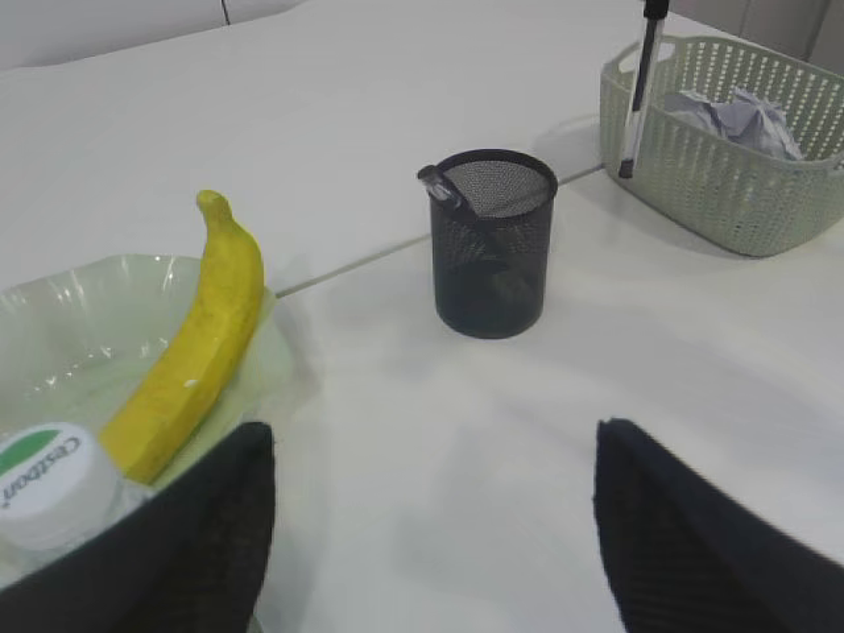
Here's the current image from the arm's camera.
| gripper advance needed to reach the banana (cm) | 20 |
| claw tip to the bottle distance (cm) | 11 |
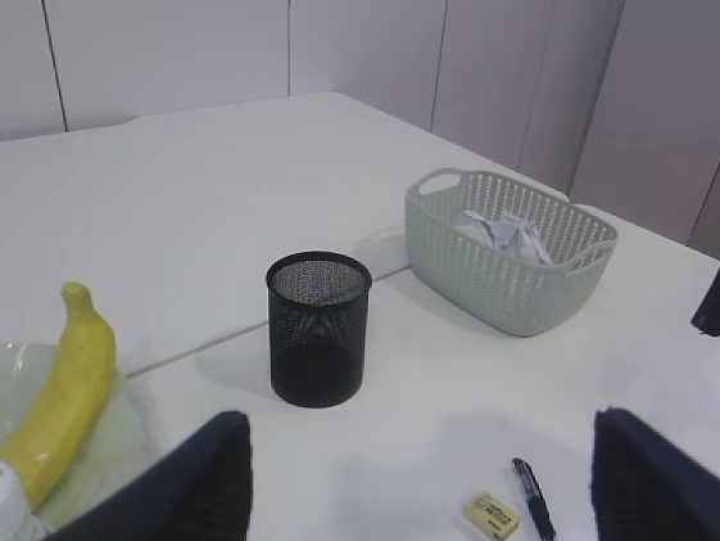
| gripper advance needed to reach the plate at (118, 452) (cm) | 24 |
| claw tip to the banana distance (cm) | 38 |
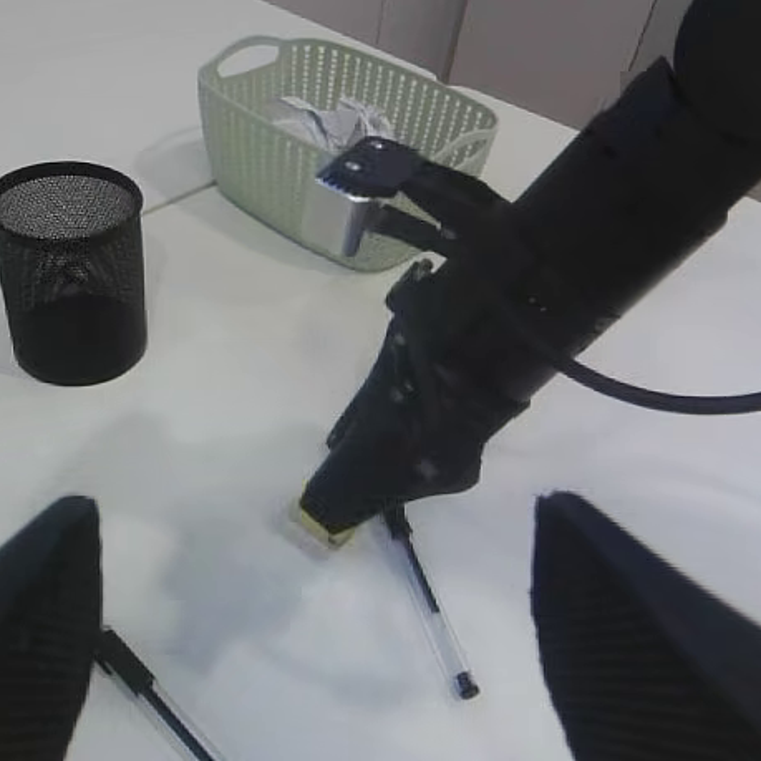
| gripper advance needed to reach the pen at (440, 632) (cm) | 20 |
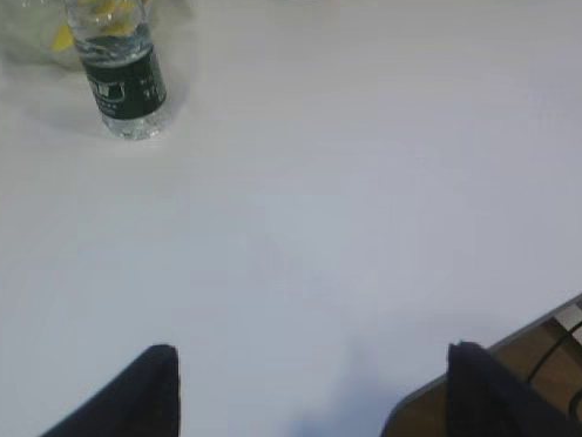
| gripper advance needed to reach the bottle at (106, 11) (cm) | 35 |
